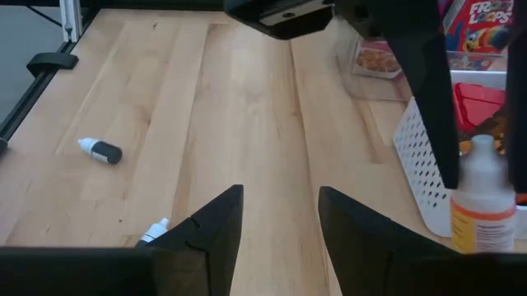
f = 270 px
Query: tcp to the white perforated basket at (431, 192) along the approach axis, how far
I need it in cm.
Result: About 11.7 cm.
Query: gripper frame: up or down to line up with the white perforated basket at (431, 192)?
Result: Down.
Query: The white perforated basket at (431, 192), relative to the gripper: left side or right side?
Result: Right.
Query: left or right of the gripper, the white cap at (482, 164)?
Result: Right.
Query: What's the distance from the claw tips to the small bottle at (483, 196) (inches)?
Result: About 2.7 in.
